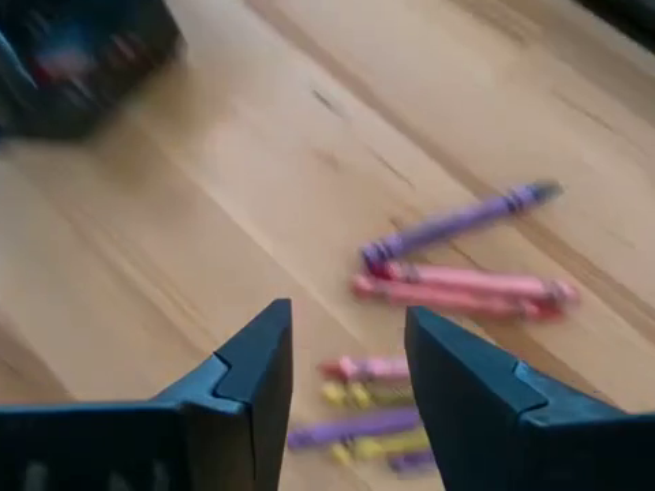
From where this photo was taken, how far away is the point at <381, 334>? Answer in cm. No need to be exact. Format: JSON
Answer: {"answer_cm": 21}
What's the depth to the point at <115, 247>? Answer in cm. No need to be exact. Format: JSON
Answer: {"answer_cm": 24}
how far between the point at <107, 299> and the point at <115, 247>
Answer in cm. No need to be exact. Format: JSON
Answer: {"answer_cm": 3}
From the camera's point of view, is the point at <212, 218> more than 10 centimeters away? Format: JSON
Answer: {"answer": true}
